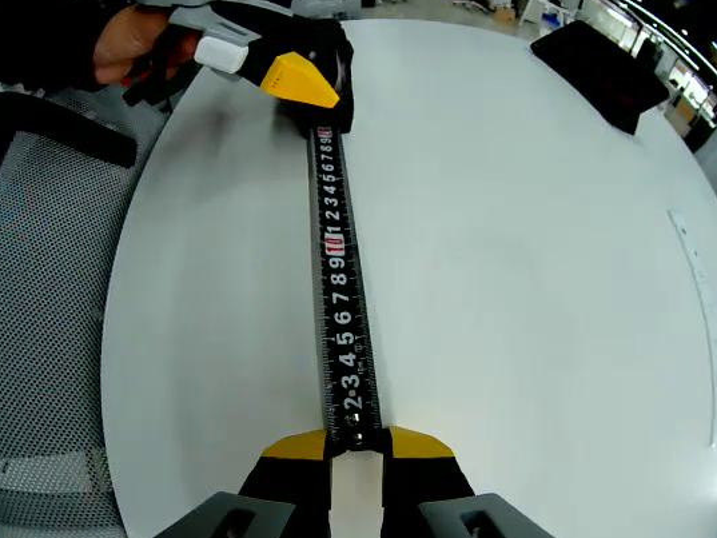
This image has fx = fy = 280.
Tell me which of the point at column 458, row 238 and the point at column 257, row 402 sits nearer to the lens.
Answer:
The point at column 257, row 402
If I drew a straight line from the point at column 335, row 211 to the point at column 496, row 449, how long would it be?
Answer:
Approximately 0.152 m
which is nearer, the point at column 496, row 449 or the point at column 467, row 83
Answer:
The point at column 496, row 449
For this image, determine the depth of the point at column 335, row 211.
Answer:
Approximately 0.149 m
